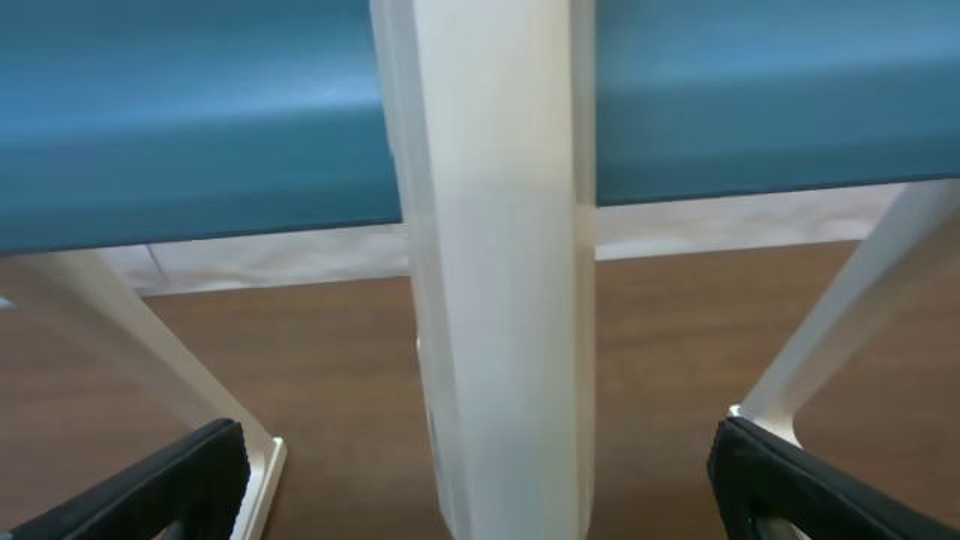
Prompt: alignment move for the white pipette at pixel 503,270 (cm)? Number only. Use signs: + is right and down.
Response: +0.3, -4.3

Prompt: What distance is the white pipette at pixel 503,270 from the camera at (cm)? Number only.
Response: 6.7

